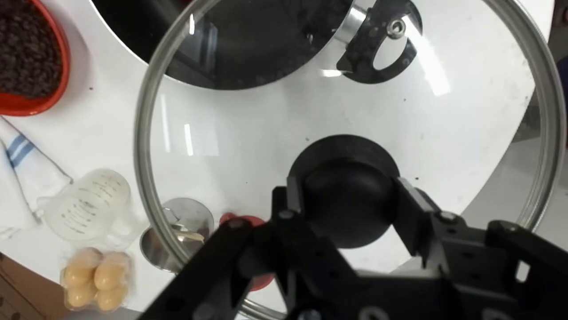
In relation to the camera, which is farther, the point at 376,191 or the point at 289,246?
the point at 376,191

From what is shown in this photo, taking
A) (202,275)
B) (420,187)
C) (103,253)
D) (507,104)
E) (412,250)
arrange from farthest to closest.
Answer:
(103,253) → (420,187) → (507,104) → (412,250) → (202,275)

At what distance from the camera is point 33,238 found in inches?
21.80

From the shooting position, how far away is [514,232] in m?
0.115

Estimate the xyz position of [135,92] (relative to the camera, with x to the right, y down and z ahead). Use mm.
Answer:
(-197, -90, 430)

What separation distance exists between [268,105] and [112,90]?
0.676ft

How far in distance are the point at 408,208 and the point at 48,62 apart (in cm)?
43.1

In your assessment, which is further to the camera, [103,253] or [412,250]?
[103,253]

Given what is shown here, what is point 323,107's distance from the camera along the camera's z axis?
1.417 feet

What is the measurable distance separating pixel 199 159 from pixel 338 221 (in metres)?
0.358

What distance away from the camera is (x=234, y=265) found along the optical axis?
0.330 feet

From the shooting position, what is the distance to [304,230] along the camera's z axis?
0.379 ft

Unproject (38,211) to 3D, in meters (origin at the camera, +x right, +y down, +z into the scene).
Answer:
(-0.390, 0.081, 0.517)

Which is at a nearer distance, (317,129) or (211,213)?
(317,129)

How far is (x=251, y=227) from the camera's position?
11.7 cm

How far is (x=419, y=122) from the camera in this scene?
1.451ft

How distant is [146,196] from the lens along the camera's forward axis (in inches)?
8.37

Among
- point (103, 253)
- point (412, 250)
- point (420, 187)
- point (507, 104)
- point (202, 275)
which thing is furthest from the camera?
point (103, 253)

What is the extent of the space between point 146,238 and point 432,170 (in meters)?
0.423

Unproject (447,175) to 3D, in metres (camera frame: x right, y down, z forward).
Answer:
(0.240, 0.022, 0.480)

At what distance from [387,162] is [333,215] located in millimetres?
40

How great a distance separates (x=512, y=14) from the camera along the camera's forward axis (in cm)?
17.2

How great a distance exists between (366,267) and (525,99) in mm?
342
